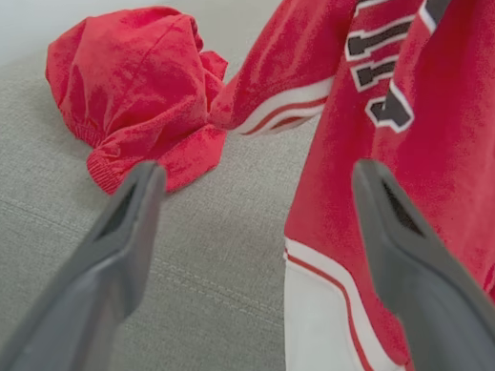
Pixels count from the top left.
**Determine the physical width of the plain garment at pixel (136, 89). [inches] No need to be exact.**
About 6 in.

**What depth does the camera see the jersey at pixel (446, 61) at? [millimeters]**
I'd say 174 mm.

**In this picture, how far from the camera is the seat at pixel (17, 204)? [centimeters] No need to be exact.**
It's roughly 37 cm from the lens.

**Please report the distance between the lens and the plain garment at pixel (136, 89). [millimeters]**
357 mm.

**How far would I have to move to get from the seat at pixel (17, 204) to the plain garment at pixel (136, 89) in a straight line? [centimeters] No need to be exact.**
13 cm

